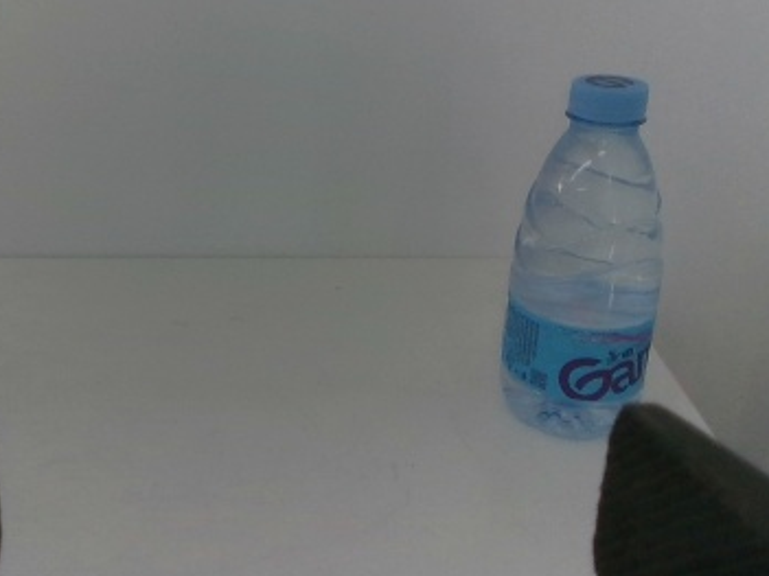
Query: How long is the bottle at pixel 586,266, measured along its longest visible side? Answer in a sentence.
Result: My estimate is 166 mm.
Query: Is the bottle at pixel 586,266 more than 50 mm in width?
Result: Yes.
